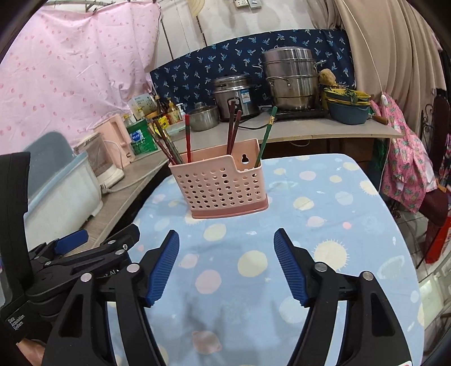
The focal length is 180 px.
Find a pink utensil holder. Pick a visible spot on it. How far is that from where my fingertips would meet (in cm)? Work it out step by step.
Where the fingertips would meet: at (228, 237), depth ≈ 12.9 cm
Pink utensil holder: at (216, 187), depth ≈ 35.4 cm
Forward = object depth − fingertip depth = 35.4 − 12.9 = 22.5 cm
Right of the fingertips ≈ -2.1 cm
Down from the fingertips ≈ -4.0 cm
Distance = √(forward² + right² + down²) = √(22.5² + (-2.1)² + (-4.0)²) = 22.9 cm
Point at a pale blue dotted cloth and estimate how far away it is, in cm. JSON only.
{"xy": [227, 308], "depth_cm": 22.5}
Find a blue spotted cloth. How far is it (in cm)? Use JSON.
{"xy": [185, 79], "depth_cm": 105.0}
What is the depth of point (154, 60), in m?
1.026
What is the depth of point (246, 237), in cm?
33.1
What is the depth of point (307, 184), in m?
0.408
